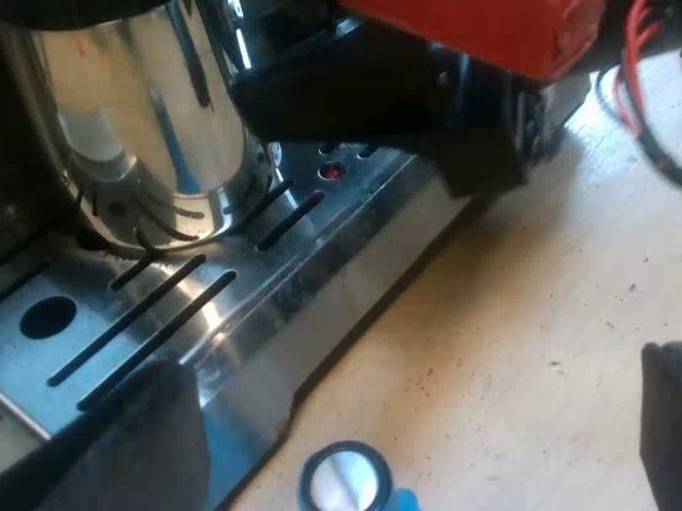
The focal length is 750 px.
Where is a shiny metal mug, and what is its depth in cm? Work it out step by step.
Position in the image: (150, 145)
Edge pixels: (47, 156), (223, 73)
Size in pixels = √((223 − 47)² + (156 − 73)²) = 195 px
Physical size ≈ 6.8 cm
Distance from the camera = focal length × physical size / size in pixels = 750 × 6.8 / 195 = 26.2 cm
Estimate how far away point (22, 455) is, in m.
0.227
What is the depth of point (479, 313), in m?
0.317
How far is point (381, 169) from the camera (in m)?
0.302
